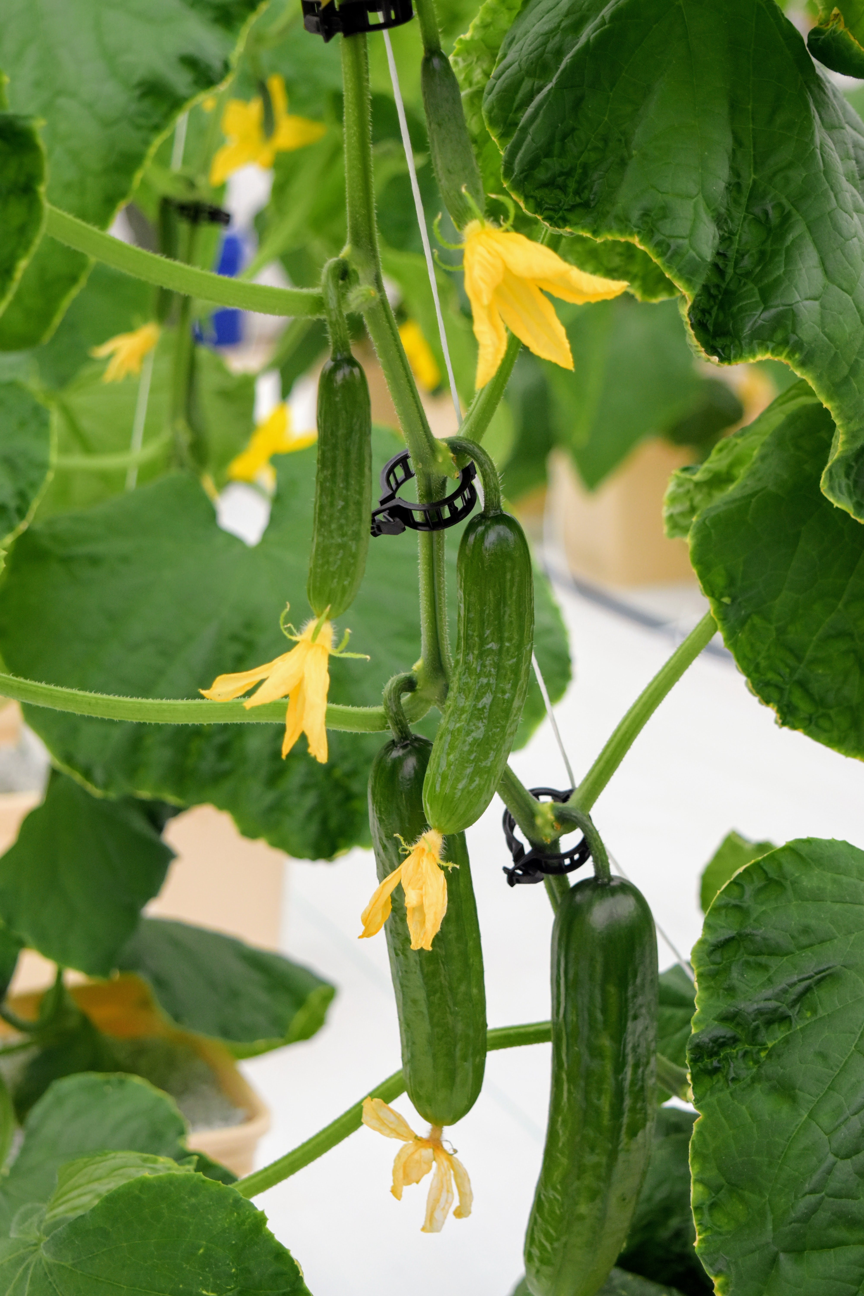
<question>Which of these is bigger in the real scene: the yellow cucumber flower seen at (521, 294) or the hanging cucumber seen at (443, 967)? Return JSON.</question>
<answer>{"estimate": "hanging cucumber"}</answer>
<question>Measure the width of the hanging cucumber seen at (443, 967) from the image. (in inches) Return JSON.</question>
<answer>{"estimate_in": 1}</answer>
<question>If I drew a straight line from the yellow cucumber flower seen at (521, 294) to the hanging cucumber seen at (443, 967), how long would it be? (in inches) Return JSON.</question>
<answer>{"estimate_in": 8}</answer>
<question>How far away from the viewer does the hanging cucumber seen at (443, 967) sit? (in inches) Return JSON.</question>
<answer>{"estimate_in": 25}</answer>
